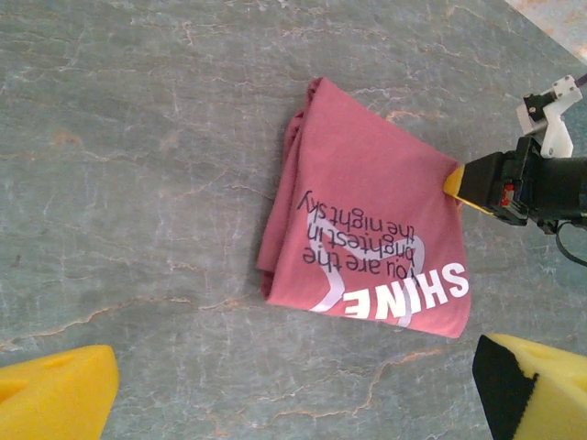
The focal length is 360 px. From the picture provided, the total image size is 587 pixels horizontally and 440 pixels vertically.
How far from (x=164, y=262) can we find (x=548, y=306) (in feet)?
1.589

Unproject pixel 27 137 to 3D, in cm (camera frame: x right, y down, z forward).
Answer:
(-18.8, -6.0, 25.8)

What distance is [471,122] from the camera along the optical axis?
0.458m

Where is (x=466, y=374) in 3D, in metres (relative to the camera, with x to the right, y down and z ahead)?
(0.197, 0.171, 0.397)

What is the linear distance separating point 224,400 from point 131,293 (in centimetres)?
11.3

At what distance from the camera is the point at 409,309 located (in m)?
0.323

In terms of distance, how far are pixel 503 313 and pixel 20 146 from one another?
51.4 cm

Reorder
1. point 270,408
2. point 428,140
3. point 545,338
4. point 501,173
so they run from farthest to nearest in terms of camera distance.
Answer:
point 545,338, point 428,140, point 501,173, point 270,408

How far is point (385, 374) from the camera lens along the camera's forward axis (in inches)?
13.94

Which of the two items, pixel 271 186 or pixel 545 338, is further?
pixel 545 338

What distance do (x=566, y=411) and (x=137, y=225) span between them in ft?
0.901

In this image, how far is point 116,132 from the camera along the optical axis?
0.283 meters

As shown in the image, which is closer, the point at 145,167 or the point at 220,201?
the point at 145,167

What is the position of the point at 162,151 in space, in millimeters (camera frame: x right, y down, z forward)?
(-104, -57, 295)

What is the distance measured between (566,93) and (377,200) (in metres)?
0.196

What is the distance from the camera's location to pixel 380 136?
1.167 ft

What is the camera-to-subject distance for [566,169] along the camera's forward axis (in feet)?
0.997

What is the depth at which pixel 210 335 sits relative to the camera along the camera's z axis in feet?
0.955

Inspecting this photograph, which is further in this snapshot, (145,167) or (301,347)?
(301,347)

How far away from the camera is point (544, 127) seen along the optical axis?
1.101ft

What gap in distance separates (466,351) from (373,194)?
21.7 cm

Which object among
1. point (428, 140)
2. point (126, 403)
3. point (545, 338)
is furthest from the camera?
point (545, 338)

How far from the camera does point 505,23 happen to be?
20.46 inches
